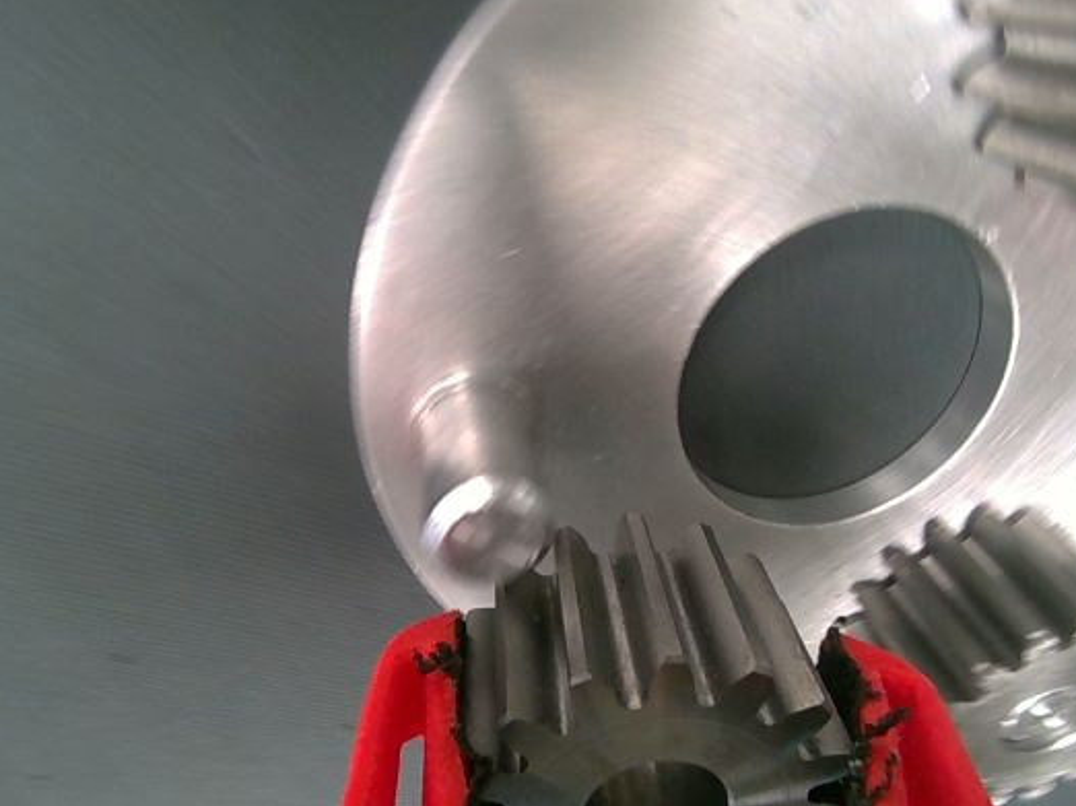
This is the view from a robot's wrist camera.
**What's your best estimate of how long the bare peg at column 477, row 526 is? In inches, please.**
1 in

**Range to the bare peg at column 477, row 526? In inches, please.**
4 in

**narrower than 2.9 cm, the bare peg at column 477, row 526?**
Yes

